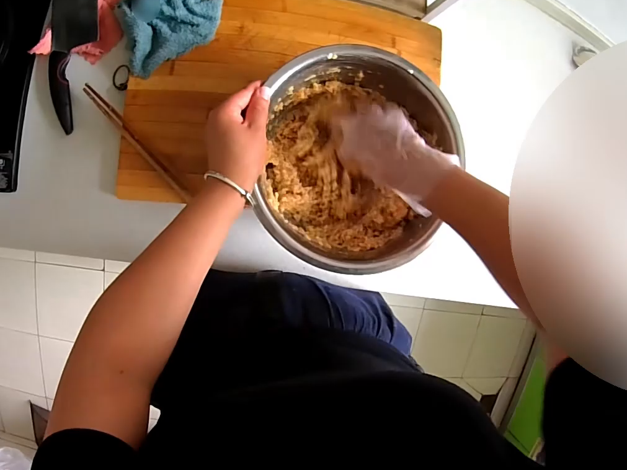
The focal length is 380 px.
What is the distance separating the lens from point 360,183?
0.495 metres

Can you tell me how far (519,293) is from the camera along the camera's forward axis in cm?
31.2

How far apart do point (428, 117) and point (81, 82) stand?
471mm

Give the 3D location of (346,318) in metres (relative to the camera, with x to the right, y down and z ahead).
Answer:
(0.034, 0.085, 0.384)

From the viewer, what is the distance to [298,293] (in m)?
0.398

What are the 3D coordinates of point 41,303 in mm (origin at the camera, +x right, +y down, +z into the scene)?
(-997, 226, 1126)

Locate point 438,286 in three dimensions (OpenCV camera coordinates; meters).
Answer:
(0.226, 0.088, 0.655)

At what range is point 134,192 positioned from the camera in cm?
46.2

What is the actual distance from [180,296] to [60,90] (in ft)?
1.222

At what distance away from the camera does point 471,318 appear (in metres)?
1.442

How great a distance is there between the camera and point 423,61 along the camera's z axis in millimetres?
504

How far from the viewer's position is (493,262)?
0.324 m

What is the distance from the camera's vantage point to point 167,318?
0.964 feet

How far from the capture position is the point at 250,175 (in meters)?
0.346
